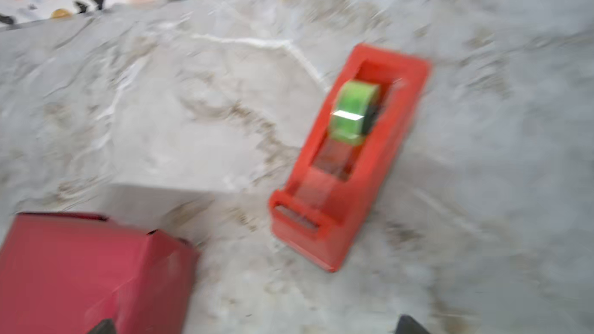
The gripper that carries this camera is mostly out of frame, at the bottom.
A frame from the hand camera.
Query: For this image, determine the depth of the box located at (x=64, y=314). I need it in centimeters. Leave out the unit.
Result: 18.1
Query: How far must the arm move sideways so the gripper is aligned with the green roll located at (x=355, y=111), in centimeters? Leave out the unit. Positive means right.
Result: 6.8
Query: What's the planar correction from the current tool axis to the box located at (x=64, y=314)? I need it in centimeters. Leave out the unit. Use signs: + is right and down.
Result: -11.9, 7.2
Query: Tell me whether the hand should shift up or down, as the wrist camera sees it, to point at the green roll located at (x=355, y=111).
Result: up
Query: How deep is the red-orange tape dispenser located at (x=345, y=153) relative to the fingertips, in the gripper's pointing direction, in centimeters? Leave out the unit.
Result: 11.5
